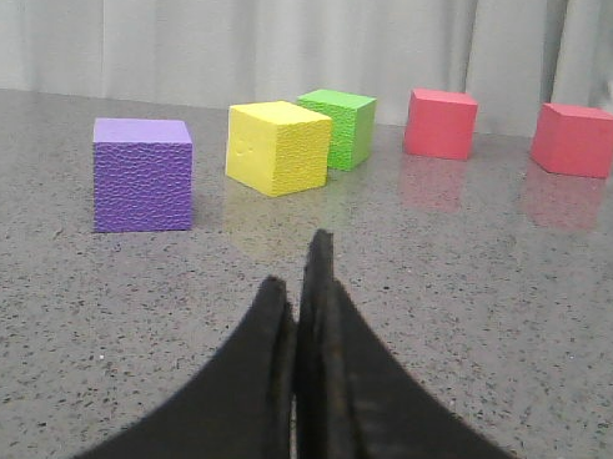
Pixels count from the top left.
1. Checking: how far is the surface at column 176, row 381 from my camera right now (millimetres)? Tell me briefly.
267 millimetres.
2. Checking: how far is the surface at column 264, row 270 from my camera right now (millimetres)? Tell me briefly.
368 millimetres.
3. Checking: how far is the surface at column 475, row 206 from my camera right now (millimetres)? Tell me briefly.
509 millimetres.
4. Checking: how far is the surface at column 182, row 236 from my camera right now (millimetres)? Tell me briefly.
401 millimetres.
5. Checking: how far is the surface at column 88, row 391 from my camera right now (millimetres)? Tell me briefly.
257 millimetres.
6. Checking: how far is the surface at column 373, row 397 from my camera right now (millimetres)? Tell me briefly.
78 millimetres.
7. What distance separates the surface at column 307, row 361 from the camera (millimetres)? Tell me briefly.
106 millimetres, roughly.
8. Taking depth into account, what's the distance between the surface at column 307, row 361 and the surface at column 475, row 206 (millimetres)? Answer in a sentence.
The distance is about 429 millimetres.
